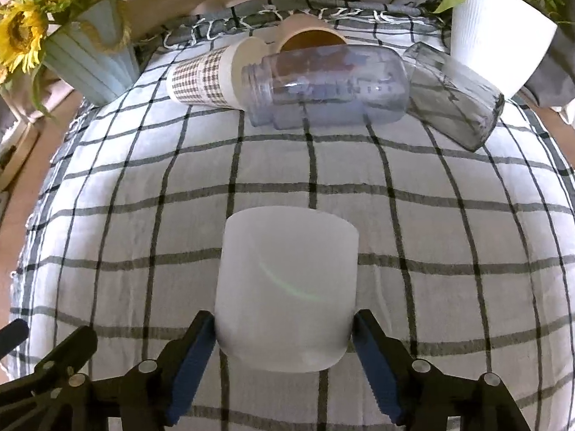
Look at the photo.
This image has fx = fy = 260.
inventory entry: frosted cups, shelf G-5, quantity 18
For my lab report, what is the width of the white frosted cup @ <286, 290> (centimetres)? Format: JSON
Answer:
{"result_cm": 5.9}
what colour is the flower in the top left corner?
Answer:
the flower is yellow.
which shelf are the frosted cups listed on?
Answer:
they're listed on shelf G-5.
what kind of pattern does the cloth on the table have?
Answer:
a dark grid of crossing lines
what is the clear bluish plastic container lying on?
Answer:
it's lying on the tablecloth.
